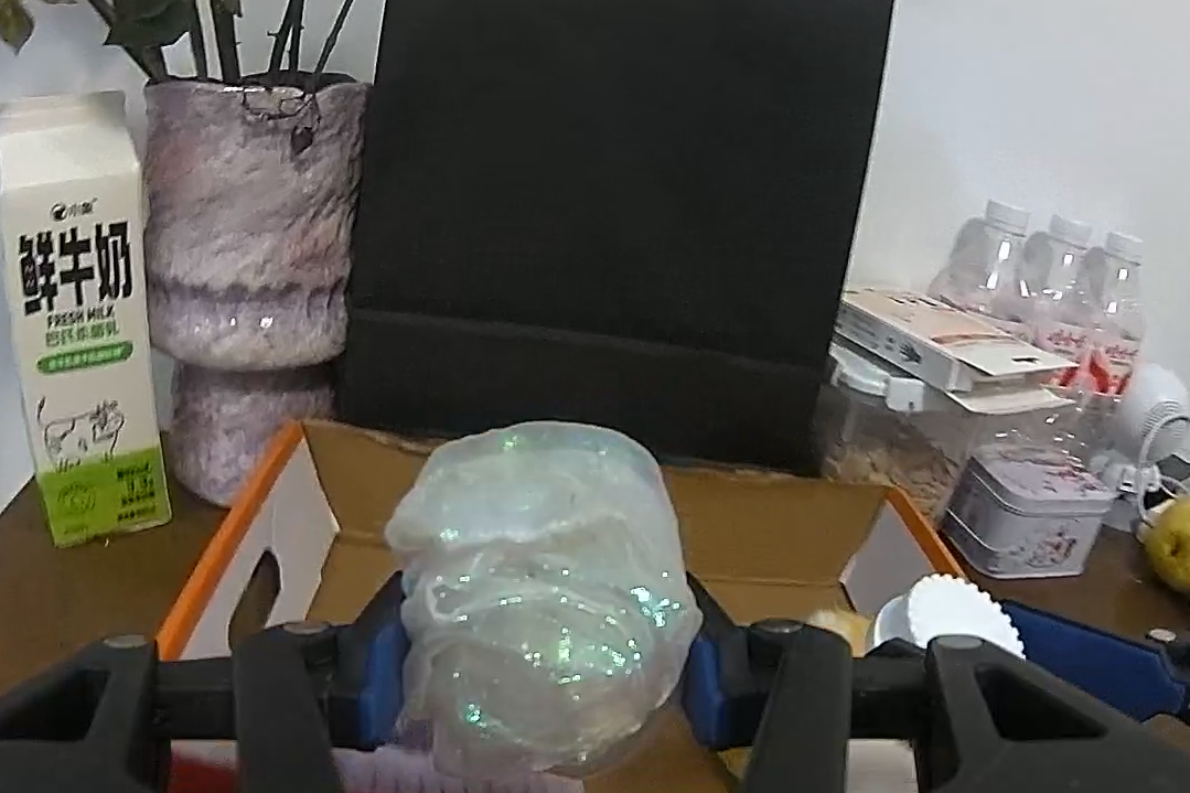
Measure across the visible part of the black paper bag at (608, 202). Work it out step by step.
Physical size ≈ 24.6 cm
Edges: (363, 167), (851, 238)
Apparent size = √((851 - 363)² + (238 - 167)²) = 493 px
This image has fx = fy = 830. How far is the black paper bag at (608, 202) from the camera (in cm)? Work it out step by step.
Distance = focal length × physical size / apparent size = 830 × 24.6 / 493 = 41.4 cm
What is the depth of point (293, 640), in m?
0.099
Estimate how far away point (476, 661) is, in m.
0.112
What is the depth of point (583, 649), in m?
0.111
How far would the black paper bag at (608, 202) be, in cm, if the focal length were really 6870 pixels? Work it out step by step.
Distance = focal length × physical size / apparent size = 6870 × 24.6 / 493 = 342.8 cm
